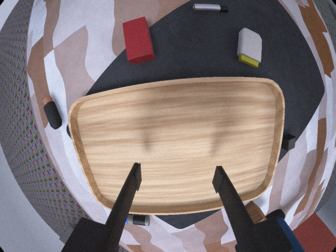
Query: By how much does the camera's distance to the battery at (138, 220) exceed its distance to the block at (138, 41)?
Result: 66 millimetres
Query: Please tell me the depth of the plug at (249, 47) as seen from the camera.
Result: 108 millimetres
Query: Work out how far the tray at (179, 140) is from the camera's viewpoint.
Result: 146 millimetres
